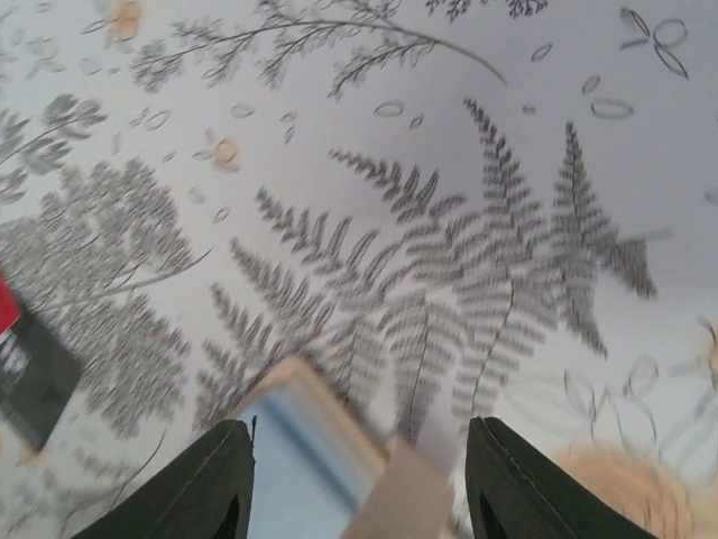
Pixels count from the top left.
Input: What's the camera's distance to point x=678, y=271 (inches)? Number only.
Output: 4.8
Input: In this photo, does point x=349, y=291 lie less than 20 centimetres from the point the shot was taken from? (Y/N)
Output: Y
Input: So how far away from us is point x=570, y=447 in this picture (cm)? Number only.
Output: 13.3
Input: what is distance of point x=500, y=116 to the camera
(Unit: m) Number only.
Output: 0.133
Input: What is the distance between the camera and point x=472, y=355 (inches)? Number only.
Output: 5.5
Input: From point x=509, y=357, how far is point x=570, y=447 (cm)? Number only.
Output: 2.9
